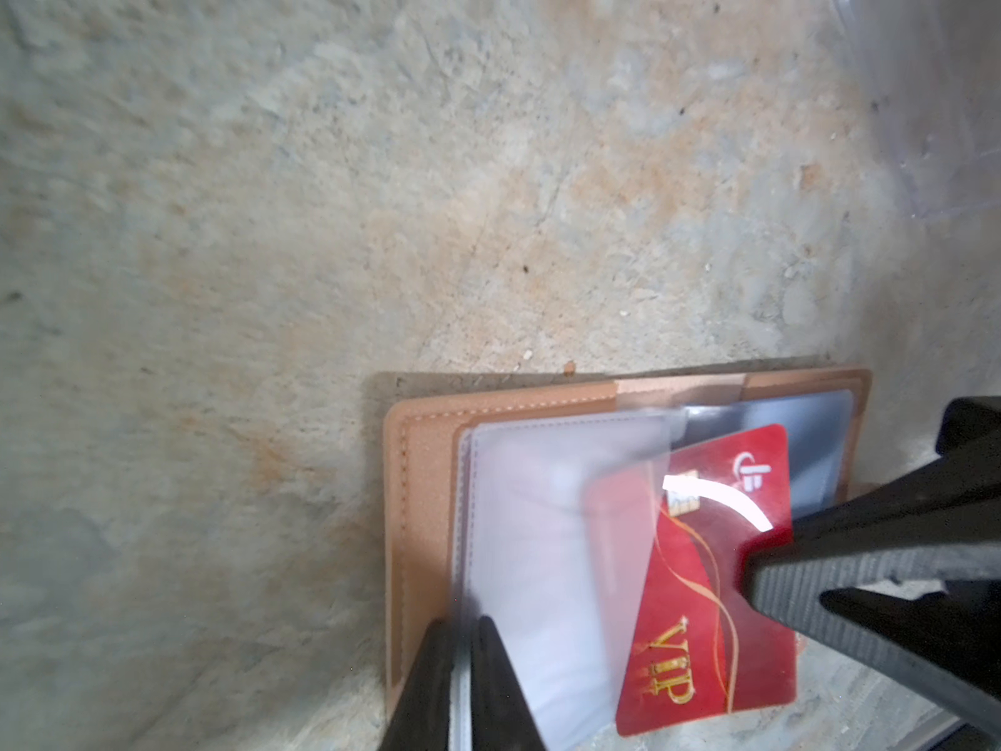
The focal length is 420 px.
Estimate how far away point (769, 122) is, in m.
0.106
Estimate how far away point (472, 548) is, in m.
0.092
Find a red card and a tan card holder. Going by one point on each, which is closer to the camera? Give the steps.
Red card: pixel (711, 655), depth ≈ 12.1 cm
Tan card holder: pixel (423, 424), depth ≈ 8.6 cm
Depths: 8.6 < 12.1
Closer: tan card holder
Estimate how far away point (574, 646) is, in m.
0.109
